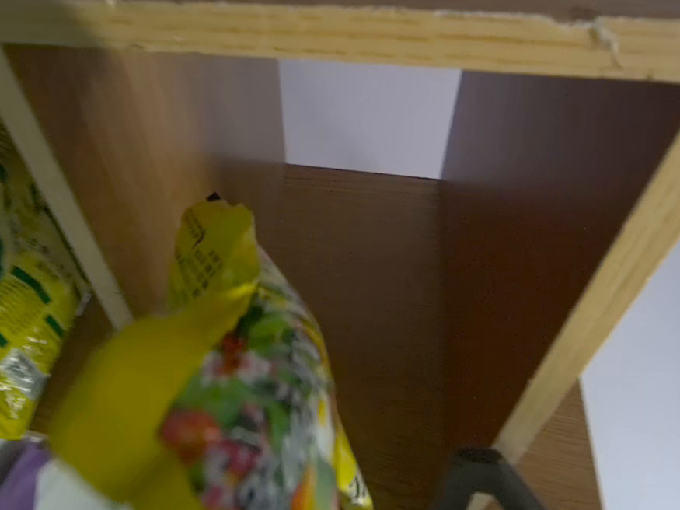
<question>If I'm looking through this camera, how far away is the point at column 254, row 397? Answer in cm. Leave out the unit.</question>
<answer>7.3</answer>
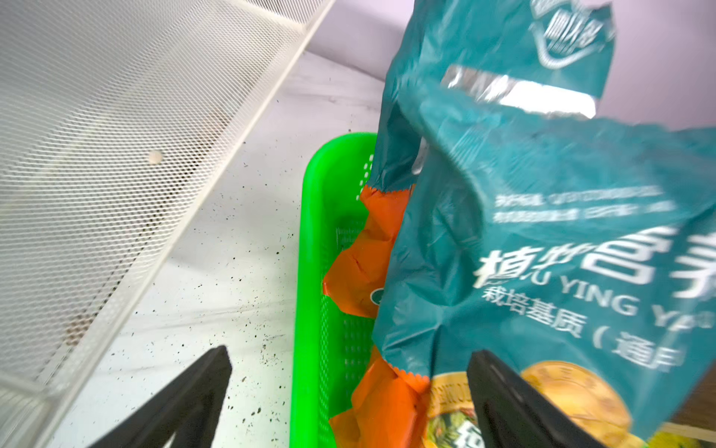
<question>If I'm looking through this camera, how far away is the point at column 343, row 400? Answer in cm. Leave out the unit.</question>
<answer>23.6</answer>
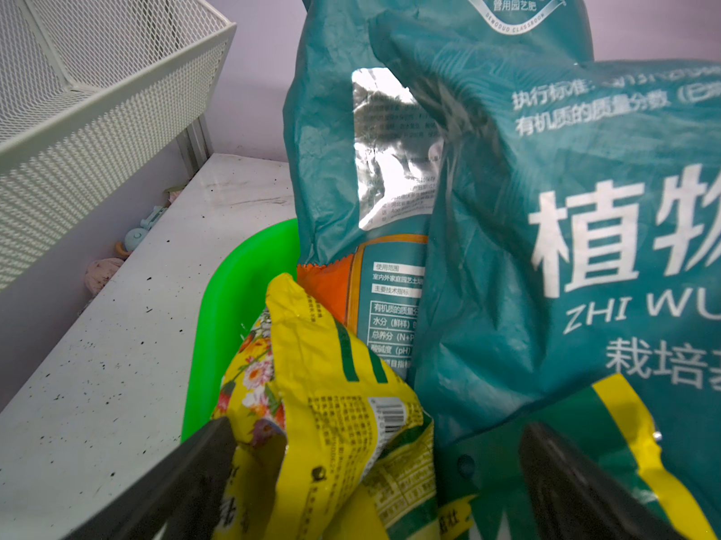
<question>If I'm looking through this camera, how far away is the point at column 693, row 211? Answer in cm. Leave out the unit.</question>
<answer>7.3</answer>
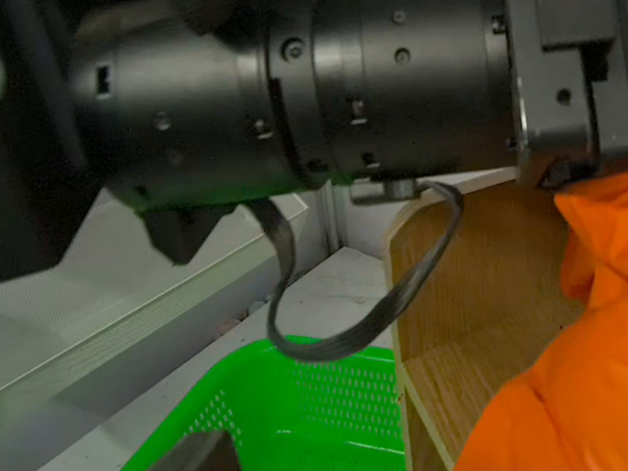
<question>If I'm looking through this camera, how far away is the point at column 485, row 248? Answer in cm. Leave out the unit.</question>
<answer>28.8</answer>
